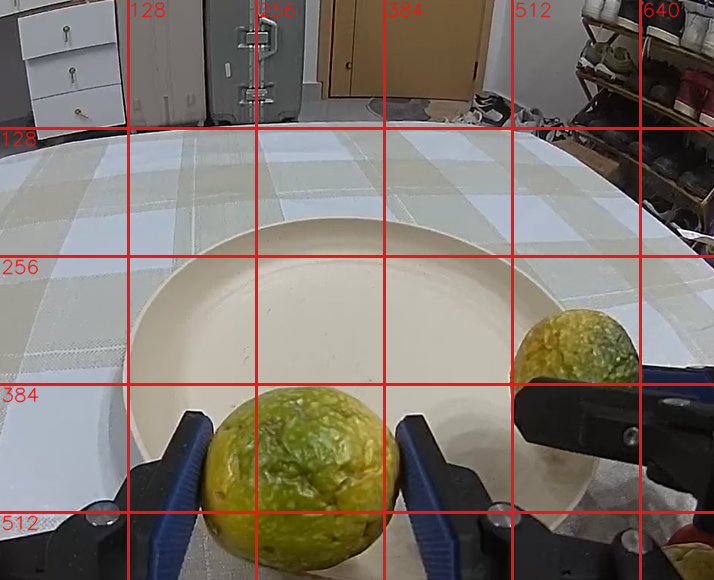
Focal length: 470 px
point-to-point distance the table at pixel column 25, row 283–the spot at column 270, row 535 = 11.2 inches
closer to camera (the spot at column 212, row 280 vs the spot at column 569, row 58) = the spot at column 212, row 280
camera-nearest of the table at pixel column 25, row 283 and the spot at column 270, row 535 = the spot at column 270, row 535
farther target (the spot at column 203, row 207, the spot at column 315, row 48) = the spot at column 315, row 48
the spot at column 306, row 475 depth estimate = 3.6 inches
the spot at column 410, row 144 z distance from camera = 20.9 inches
